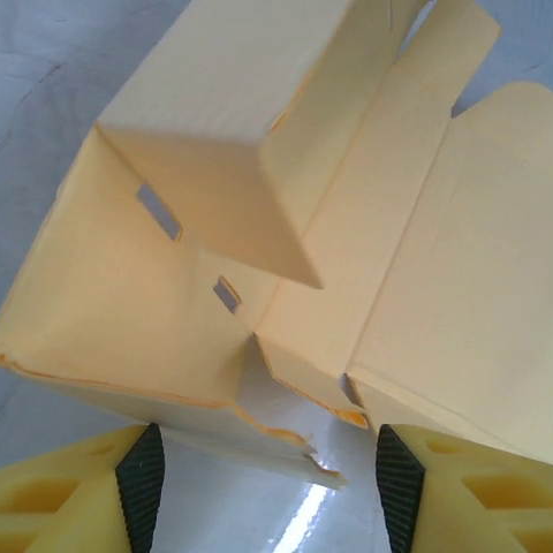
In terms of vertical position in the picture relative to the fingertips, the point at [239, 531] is further down.
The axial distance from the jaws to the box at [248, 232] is 2.2 cm.
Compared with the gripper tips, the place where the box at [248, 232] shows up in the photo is higher.
